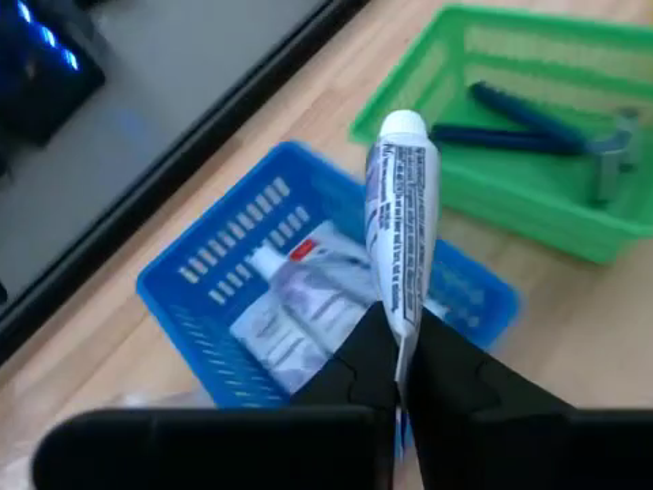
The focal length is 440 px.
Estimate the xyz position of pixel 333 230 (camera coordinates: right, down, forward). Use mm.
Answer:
(5, -8, 259)

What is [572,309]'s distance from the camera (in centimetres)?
20.6

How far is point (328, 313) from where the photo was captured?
0.746ft

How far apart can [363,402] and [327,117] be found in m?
0.29

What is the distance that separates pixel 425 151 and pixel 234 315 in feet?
0.63

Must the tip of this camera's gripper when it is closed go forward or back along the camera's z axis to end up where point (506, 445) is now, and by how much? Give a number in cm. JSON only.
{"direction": "back", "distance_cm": 6.4}

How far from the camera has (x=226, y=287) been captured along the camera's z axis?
26.0 cm

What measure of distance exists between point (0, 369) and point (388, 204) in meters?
0.33

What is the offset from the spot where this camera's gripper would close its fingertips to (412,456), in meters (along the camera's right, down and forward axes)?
(0.022, 0.077, 0.090)

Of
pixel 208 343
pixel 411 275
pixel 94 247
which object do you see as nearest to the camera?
pixel 411 275

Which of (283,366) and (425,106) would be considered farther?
(425,106)

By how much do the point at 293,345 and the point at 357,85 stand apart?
206 mm

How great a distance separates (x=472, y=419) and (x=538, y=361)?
0.556ft

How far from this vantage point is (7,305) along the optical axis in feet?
1.03

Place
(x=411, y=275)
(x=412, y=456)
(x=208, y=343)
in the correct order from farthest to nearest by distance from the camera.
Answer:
(x=208, y=343) > (x=412, y=456) > (x=411, y=275)

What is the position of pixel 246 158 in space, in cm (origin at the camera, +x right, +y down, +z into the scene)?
(-5.8, -6.4, 33.3)

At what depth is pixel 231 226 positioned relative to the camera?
244 mm

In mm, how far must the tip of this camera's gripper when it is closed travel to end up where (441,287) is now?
100

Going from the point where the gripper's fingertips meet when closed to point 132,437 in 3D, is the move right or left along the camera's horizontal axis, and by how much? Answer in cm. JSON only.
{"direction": "left", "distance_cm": 3.4}

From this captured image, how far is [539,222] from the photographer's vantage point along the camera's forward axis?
19.8 cm

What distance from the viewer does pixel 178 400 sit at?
253 millimetres

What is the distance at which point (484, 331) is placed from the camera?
0.542 feet

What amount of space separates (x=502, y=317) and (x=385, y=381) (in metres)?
0.11

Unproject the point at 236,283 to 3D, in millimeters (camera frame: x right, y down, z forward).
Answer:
(-52, 23, 262)

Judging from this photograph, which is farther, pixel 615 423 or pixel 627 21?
pixel 627 21

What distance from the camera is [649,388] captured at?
0.590 feet

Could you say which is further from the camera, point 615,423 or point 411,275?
point 411,275
